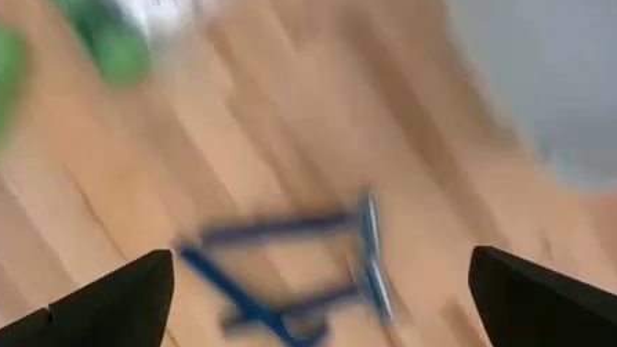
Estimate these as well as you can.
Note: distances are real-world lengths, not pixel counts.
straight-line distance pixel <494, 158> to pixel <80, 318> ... 0.250m.
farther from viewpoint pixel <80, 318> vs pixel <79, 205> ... Pixel <79, 205>.
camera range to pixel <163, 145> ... 0.287m.
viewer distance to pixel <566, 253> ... 0.273m.
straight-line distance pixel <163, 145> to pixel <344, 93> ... 0.119m.
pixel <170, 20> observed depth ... 0.274m.
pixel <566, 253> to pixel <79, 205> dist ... 0.313m.
